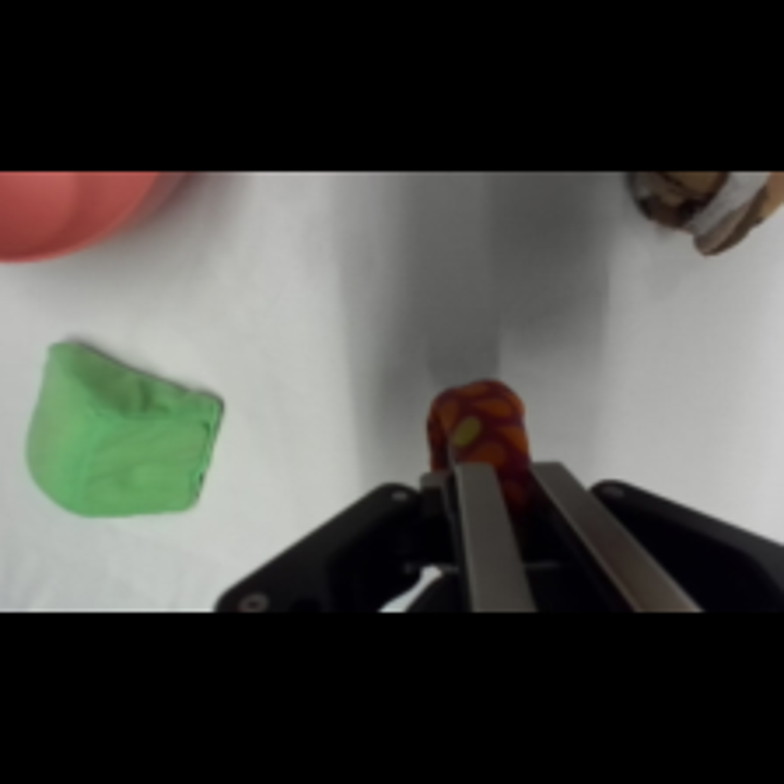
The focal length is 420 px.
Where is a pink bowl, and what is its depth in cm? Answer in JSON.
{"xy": [43, 215], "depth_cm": 19.7}
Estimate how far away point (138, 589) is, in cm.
29.5
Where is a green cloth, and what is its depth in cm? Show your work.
Pixel: (106, 439)
Edge pixels: (94, 515), (140, 375)
Apparent size = √((140 - 94)² + (515 - 375)²) = 147 px
True size ≈ 8.1 cm
Depth = focal length × true size / apparent size = 420 × 8.1 / 147 = 23.1 cm
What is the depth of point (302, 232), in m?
0.216
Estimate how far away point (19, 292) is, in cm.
23.1
